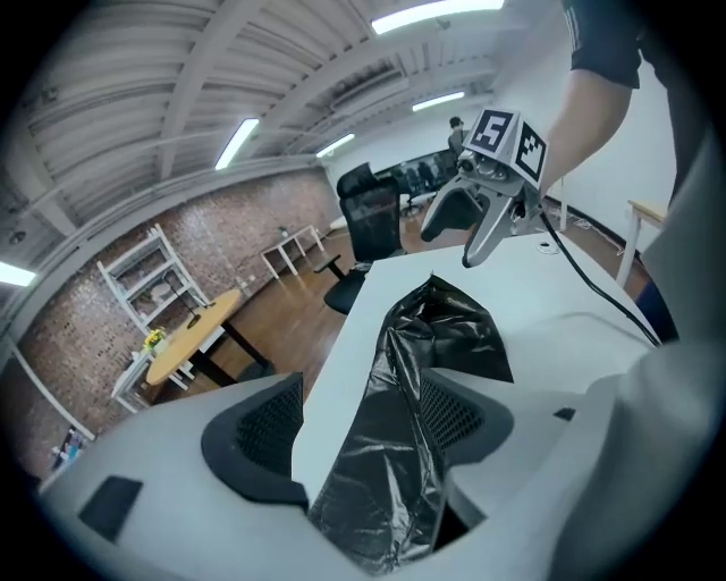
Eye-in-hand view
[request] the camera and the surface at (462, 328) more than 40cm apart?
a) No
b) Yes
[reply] a)
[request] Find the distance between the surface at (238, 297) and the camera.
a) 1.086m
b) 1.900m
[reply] a)
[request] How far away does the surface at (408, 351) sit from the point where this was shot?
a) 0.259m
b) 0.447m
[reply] a)
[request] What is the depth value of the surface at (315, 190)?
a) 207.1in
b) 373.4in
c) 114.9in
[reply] a)
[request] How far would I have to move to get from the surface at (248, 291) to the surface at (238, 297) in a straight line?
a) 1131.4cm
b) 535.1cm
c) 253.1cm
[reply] c)
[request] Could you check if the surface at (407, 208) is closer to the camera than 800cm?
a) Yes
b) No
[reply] a)
